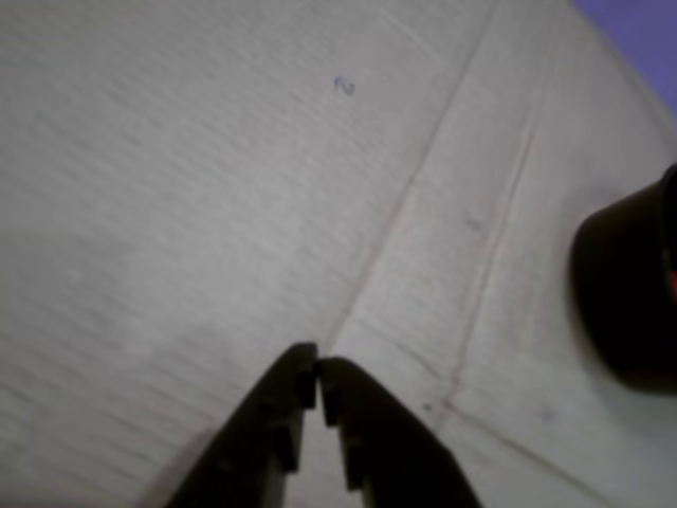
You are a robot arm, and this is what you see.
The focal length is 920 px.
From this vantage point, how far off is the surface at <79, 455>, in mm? In this image, the depth of the surface at <79, 455> is roughly 195 mm.
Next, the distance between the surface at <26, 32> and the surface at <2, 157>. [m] The surface at <2, 157> lies at a distance from the surface at <26, 32> of about 0.032 m.
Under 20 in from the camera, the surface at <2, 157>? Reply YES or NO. YES.
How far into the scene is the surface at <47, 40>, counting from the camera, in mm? The estimated depth of the surface at <47, 40> from the camera is 219 mm.
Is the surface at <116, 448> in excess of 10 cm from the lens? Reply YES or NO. YES.
